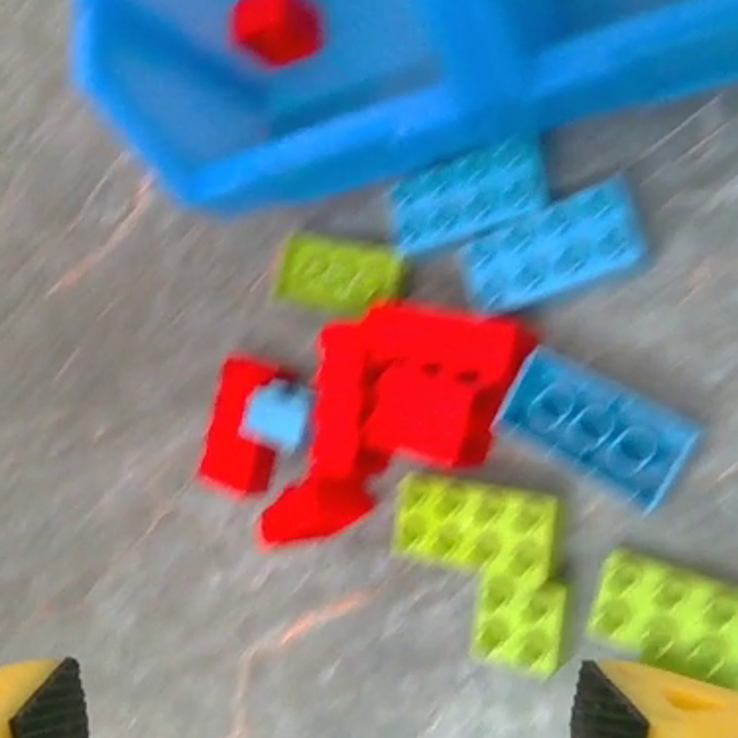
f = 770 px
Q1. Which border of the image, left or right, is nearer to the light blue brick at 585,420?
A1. Right

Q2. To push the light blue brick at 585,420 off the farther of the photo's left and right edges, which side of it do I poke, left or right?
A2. Right

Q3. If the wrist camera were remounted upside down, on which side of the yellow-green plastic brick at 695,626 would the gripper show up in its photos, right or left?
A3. Right

